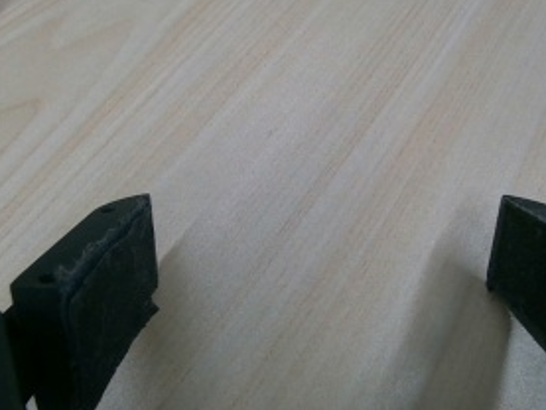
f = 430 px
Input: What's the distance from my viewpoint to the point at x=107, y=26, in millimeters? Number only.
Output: 147
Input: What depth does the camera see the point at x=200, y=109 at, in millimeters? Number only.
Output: 131
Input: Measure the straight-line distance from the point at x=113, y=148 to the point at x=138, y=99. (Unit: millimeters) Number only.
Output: 19
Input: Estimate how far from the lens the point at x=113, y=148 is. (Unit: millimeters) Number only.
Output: 124
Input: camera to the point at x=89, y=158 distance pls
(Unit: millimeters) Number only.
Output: 123
